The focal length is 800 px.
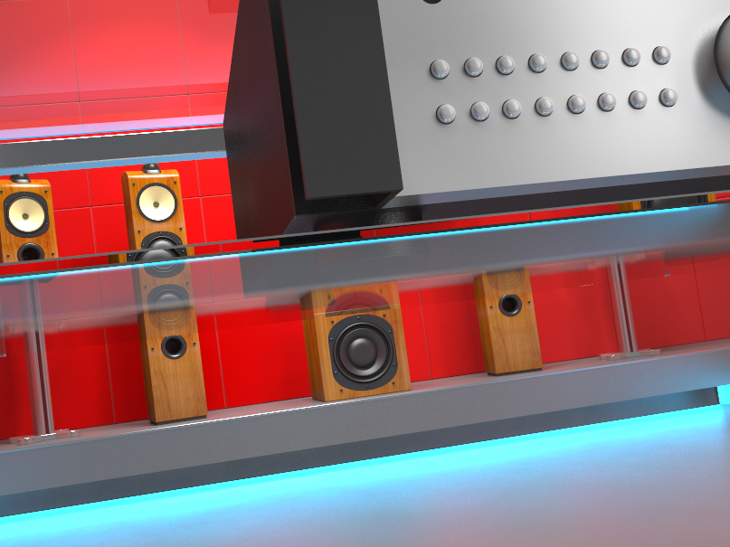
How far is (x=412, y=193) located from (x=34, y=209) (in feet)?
10.1

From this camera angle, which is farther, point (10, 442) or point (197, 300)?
point (10, 442)

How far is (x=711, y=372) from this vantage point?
132 inches

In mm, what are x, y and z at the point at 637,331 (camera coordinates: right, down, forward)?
(1398, 299, 4168)

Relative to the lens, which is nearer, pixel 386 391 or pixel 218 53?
pixel 218 53

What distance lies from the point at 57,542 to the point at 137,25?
6.79 ft

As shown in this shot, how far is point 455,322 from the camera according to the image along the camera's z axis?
396cm

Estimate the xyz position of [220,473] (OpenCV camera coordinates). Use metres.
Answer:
(-0.56, 0.77, 3.07)

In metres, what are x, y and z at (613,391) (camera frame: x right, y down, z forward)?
(1.00, 0.48, 3.24)

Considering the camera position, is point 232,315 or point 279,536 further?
point 279,536

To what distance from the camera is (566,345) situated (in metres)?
4.07

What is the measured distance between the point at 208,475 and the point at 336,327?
0.76 metres

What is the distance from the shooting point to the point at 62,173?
3649 mm

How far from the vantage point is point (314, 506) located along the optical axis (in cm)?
233

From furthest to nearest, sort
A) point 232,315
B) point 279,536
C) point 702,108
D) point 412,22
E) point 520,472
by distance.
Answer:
point 520,472 > point 279,536 > point 232,315 > point 702,108 > point 412,22

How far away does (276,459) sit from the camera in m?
3.12

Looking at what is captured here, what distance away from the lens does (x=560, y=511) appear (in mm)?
1892

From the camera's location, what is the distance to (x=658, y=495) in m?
1.94

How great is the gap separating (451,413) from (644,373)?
830 millimetres

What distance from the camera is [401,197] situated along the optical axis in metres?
0.33

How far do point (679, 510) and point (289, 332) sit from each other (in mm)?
2285

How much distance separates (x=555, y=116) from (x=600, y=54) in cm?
3

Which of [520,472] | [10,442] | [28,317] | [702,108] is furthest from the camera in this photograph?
[10,442]
